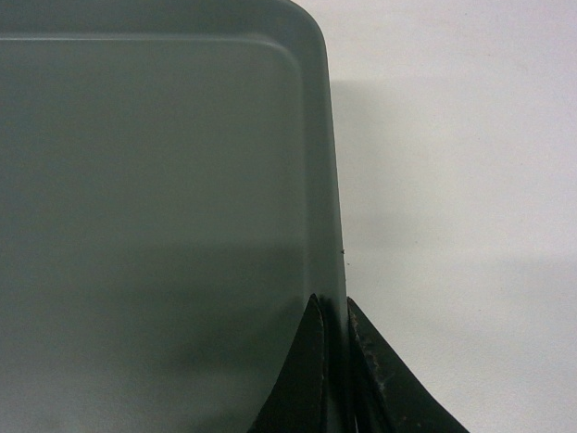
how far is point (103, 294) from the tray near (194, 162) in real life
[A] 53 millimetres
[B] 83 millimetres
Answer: [A]
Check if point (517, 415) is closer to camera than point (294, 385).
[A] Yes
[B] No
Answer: [B]
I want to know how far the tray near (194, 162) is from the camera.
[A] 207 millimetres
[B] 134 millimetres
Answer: [B]
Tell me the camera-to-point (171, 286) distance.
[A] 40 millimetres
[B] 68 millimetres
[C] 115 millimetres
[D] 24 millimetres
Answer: [C]
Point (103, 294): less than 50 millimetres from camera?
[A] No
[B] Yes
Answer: [A]
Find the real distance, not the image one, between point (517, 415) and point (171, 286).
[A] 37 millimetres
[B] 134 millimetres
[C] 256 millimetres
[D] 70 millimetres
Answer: [B]
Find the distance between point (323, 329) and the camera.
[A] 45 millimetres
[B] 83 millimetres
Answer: [B]
